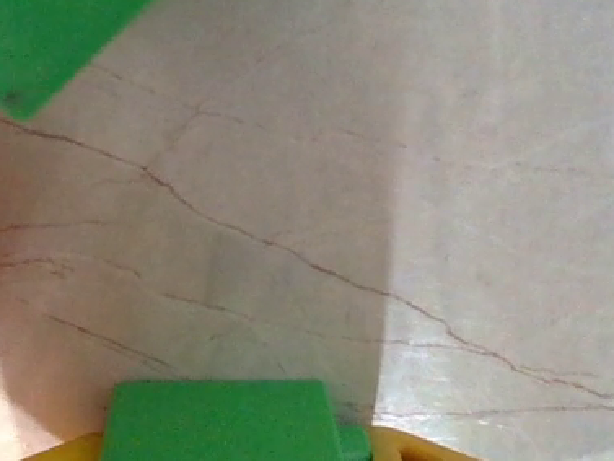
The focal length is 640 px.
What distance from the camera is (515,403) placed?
9.3 centimetres

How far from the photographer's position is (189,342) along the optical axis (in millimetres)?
82

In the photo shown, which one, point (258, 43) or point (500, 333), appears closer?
point (258, 43)

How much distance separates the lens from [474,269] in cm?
8.1

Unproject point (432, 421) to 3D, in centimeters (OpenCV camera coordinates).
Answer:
(1.7, 2.7, 9.3)

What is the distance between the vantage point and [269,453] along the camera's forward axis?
0.072 metres

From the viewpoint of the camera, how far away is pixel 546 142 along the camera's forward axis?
74mm

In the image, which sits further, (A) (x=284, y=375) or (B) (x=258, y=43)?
(A) (x=284, y=375)

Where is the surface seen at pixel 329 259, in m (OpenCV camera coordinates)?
(0.003, 0.004, 0.078)

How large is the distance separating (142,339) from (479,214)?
1.74 inches

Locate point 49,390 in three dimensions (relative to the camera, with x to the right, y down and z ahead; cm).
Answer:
(-3.5, 2.2, 8.3)

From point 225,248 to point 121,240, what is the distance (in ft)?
0.041

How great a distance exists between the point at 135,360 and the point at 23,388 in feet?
0.054

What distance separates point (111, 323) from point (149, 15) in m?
0.039

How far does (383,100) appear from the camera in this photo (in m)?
0.069

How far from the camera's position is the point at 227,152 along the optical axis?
7.0 cm

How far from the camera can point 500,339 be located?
8.7 cm

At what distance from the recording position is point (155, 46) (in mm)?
64

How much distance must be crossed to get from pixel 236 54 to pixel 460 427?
0.201ft
